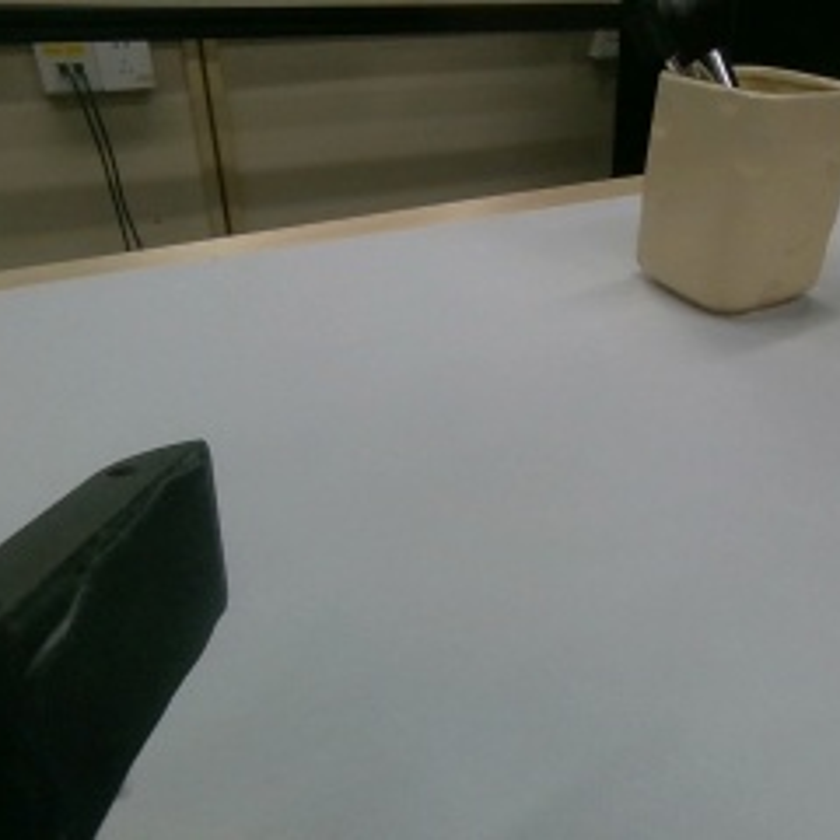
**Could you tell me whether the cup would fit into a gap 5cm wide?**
no

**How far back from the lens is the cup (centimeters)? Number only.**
35.3

